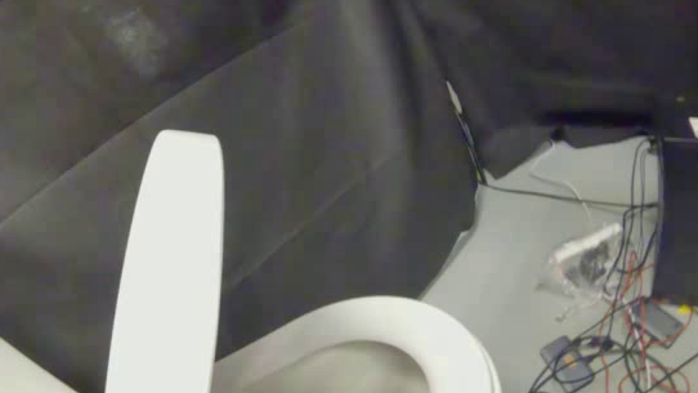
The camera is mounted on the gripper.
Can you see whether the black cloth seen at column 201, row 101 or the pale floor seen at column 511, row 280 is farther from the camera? The pale floor lies farther out.
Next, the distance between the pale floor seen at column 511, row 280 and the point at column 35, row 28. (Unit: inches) 41.8 inches
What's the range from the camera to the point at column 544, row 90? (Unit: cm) Estimated at 110.9 centimetres.
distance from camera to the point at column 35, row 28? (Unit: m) Looks like 0.483 metres.
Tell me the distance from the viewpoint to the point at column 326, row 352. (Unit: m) 0.427 metres from the camera.
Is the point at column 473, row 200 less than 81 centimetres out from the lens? no
